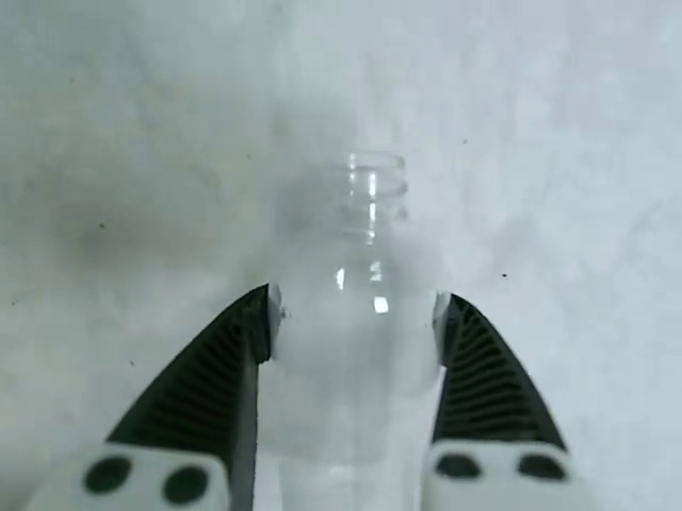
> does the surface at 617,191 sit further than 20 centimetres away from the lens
no
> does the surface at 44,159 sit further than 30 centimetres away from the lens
no
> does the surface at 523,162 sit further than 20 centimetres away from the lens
no
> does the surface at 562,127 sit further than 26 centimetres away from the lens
no
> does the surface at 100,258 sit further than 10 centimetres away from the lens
yes
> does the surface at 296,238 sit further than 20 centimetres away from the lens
no
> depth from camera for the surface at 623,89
11.4 centimetres
